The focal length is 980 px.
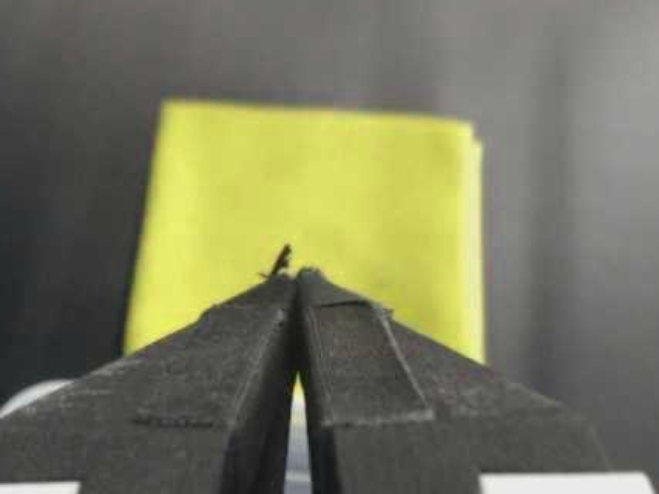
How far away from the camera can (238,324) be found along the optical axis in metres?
0.125

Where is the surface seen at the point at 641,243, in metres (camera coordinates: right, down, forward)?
(0.144, -0.002, 0.455)

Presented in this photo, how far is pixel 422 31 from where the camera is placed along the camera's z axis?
19.41 inches

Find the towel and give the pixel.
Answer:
(317,199)

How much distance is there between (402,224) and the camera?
1.434 feet

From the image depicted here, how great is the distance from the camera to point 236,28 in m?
0.486

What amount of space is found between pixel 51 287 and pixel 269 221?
0.100m

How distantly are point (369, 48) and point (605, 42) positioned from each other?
0.119 metres

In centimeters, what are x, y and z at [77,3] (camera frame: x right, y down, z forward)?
(-12.4, -12.0, 48.5)

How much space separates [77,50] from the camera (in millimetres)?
474

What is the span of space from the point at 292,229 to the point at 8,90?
0.505 feet

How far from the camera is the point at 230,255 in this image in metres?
0.428

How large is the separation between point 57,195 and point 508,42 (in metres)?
0.232

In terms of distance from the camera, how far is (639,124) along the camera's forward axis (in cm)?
47.7

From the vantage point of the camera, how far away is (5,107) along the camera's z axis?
1.512 feet
